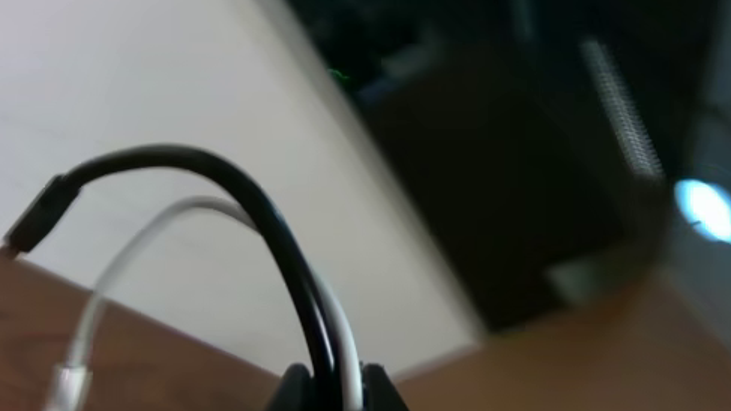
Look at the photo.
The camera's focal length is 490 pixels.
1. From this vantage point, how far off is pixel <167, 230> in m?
0.526 m
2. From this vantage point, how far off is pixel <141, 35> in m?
0.368 m
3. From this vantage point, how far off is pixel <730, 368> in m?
0.911 m
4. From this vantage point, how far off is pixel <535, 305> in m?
1.038 m
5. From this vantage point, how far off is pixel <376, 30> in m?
0.511 m
